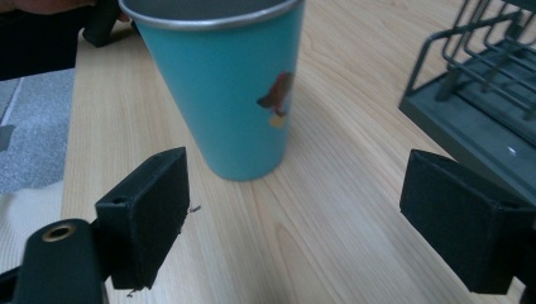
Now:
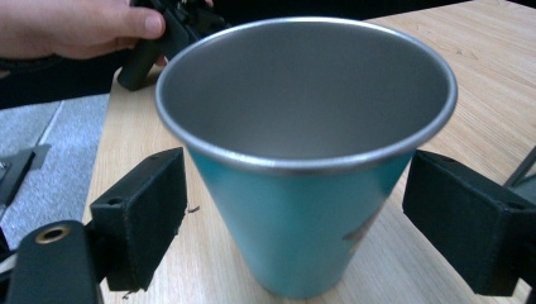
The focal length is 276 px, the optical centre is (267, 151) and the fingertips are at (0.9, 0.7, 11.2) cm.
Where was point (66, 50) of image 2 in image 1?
[29, 5]
